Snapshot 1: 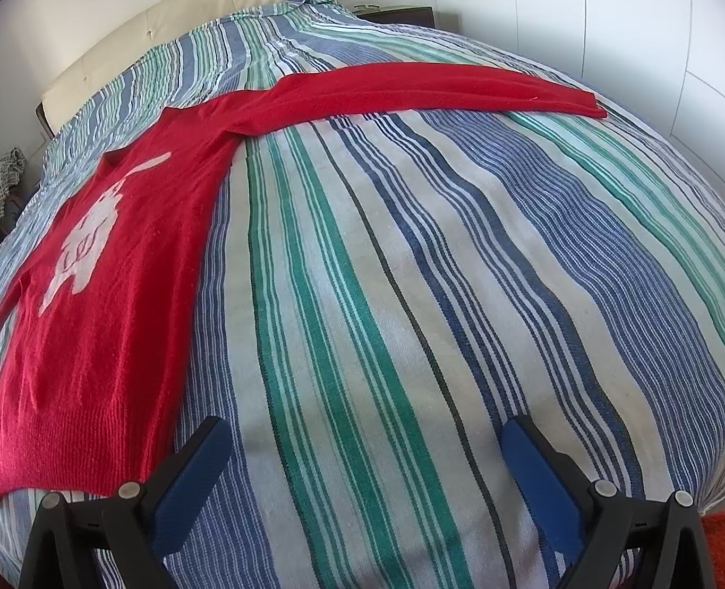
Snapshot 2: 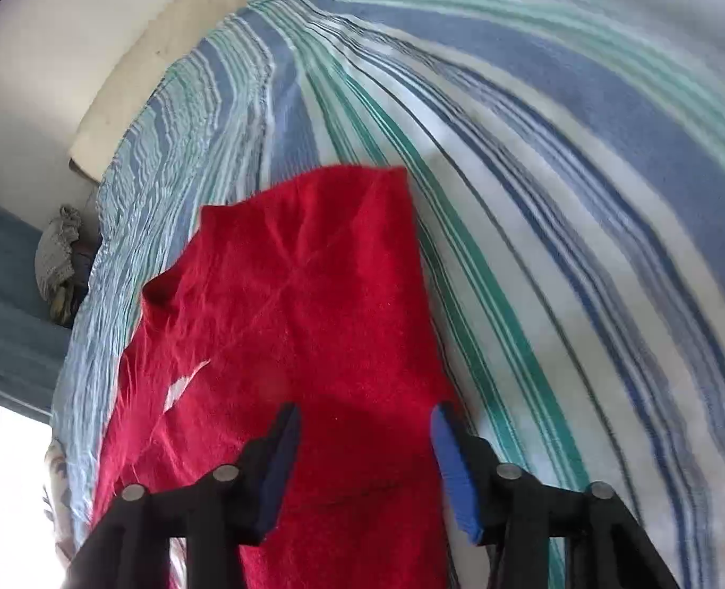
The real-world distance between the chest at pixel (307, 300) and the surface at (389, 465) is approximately 9.4cm.
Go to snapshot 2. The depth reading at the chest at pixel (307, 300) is 17.3cm.
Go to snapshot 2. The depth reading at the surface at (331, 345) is 15.2cm.
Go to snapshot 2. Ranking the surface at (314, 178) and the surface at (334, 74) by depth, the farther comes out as the surface at (334, 74).
